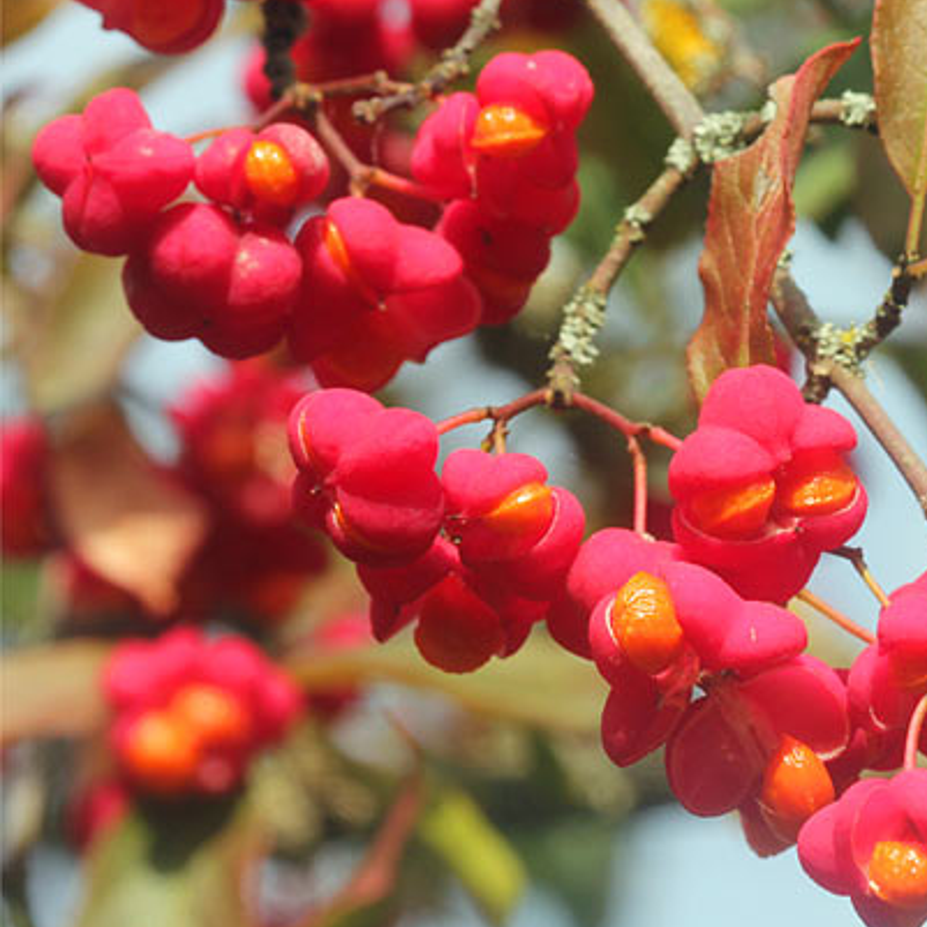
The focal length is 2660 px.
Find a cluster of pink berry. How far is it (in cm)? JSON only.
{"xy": [828, 717], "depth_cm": 16.5}
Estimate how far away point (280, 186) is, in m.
0.186
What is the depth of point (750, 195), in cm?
17.5
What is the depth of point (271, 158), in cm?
18.7
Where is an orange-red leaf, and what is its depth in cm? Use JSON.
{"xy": [752, 227], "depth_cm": 17.4}
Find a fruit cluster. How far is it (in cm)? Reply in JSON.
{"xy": [338, 250], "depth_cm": 18.5}
